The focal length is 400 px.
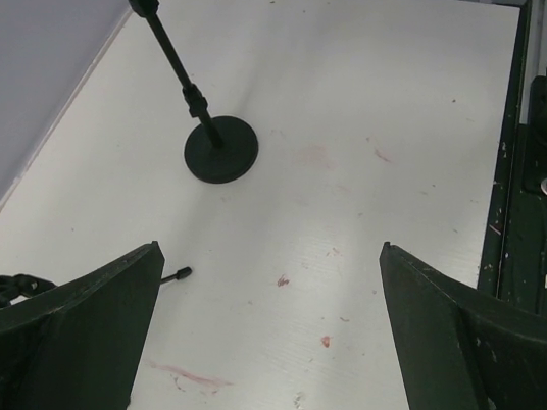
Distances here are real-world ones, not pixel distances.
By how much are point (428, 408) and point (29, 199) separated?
697mm

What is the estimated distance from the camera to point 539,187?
0.517 meters

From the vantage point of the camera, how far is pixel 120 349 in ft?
0.378

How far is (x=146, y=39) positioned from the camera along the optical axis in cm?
76.6

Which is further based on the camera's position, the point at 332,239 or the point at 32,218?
the point at 32,218

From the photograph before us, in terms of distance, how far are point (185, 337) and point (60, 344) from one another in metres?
0.455

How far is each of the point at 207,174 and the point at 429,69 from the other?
0.391 metres

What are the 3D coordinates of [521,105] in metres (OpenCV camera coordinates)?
(0.372, -0.149, 0.580)

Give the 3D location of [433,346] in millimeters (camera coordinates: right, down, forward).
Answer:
(40, 35, 97)

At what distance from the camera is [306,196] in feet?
1.871

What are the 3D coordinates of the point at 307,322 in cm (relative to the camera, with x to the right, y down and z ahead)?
(4.3, 14.7, 49.6)

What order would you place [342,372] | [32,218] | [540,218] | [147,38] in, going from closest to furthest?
[342,372]
[540,218]
[32,218]
[147,38]

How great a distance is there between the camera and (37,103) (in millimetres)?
684

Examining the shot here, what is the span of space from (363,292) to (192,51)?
20.61 inches

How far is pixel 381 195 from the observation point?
0.553m

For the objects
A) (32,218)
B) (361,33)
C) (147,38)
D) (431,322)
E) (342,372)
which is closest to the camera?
(431,322)

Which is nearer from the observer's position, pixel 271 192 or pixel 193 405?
pixel 193 405

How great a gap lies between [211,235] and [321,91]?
292mm

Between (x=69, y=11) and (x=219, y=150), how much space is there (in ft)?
1.255

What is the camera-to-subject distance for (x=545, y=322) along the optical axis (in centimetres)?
7.8

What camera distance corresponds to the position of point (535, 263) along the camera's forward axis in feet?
1.582

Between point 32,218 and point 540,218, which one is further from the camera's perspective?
point 32,218

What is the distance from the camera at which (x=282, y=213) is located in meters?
0.565
